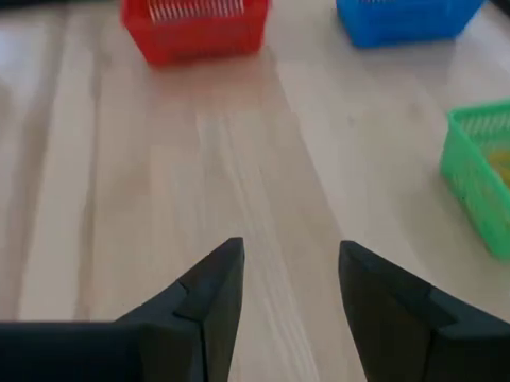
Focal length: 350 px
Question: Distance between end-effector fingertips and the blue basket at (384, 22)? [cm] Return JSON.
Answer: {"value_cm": 34.6}

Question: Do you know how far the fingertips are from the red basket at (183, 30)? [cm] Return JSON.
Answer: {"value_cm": 30.6}

